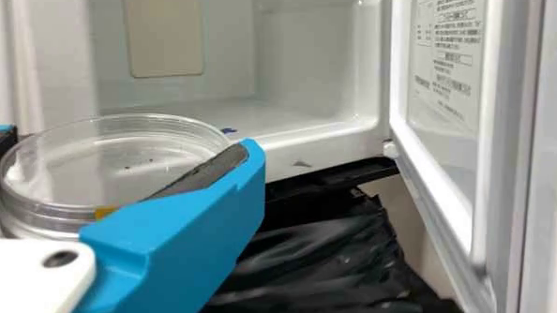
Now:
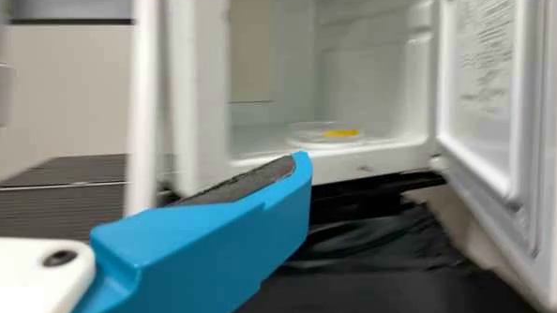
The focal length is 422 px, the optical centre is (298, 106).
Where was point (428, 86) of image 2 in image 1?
[379, 58]
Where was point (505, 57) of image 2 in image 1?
[471, 37]
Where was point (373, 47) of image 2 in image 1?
[317, 8]
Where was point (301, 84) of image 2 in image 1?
[237, 53]
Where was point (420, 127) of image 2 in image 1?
[371, 108]
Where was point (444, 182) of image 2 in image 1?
[399, 172]
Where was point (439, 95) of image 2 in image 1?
[392, 68]
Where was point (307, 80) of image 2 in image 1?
[244, 47]
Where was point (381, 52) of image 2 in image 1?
[325, 14]
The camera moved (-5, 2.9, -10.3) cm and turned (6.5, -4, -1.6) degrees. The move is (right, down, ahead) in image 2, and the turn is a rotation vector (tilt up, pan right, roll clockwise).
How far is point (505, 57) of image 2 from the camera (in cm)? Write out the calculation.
Match in image 1: (471, 37)
Lens distortion: small
With the camera's turn undone = (471, 37) rotated by (-6.5, 4, 1.6) degrees = (505, 89)
Parallax in y = 89 − 57 = 32 px
Pixels from centre = 89 − 106 = -17 px
Depth = (focal length × move down − pixels from centre × move ahead) / parallax = (422 × 2.9 − (-17) × (-10.3)) / 32 = (1223.8 − 175.1) / 32 = 1048.7 / 32 = 32.8 cm
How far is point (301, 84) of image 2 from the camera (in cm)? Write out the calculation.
Match in image 1: (237, 53)
Lens distortion: small
With the camera's turn undone = (237, 53) rotated by (-6.5, 4, 1.6) degrees = (268, 100)
Parallax in x = 268 − 301 = -33 px
Pixels from centre = 268 − 298 = -30 px
Depth = (focal length × move right − pixels from centre × move ahead) / parallax = (422 × (-5) − (-30) × (-10.3)) / (-33) = (-2110 − 309) / (-33) = -2419 / (-33) = 73.3 cm
